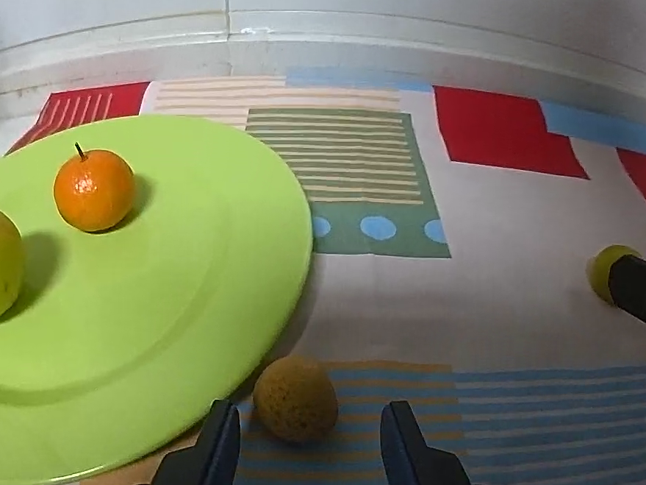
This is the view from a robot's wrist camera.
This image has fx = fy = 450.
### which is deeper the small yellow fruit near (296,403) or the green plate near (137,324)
The more distant is the green plate.

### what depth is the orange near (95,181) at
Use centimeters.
Approximately 18.2 cm.

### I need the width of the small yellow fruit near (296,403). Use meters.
Somewhere near 0.025 m.

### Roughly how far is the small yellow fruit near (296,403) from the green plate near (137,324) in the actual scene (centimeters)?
Approximately 7.6 cm.

